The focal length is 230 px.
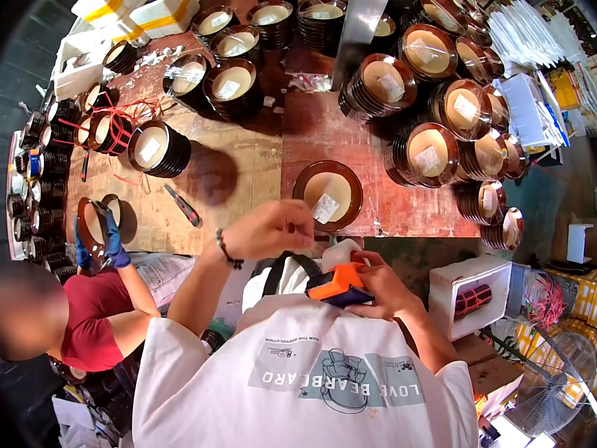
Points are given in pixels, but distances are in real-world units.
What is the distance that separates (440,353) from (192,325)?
49.1cm

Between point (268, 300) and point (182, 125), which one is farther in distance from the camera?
point (182, 125)

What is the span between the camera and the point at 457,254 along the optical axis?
150.0 cm

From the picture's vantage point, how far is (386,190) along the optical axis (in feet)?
2.431

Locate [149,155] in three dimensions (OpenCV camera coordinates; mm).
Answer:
(-473, -215, 593)

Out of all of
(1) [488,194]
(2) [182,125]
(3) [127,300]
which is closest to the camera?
(3) [127,300]

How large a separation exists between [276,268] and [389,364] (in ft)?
1.193

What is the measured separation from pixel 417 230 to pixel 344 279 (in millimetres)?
556

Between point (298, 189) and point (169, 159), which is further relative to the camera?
point (169, 159)

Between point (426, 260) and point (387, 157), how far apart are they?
117.4 cm

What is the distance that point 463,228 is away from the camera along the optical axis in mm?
750

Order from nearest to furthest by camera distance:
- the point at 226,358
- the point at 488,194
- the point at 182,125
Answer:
1. the point at 226,358
2. the point at 488,194
3. the point at 182,125

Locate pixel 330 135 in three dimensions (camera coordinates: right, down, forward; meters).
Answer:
(0.104, -0.299, 0.725)

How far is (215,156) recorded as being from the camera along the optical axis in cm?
77.4

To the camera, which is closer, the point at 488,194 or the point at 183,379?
the point at 183,379

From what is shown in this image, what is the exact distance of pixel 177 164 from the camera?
0.674 meters

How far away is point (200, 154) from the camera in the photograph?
0.778 m

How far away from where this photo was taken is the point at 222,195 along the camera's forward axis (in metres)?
0.776

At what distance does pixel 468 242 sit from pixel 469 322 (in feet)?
2.394

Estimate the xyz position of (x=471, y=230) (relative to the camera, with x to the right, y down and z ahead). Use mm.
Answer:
(714, 27, 751)

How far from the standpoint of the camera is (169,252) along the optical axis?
0.776m

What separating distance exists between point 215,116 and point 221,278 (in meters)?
0.689

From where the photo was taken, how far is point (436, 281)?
1.205 m
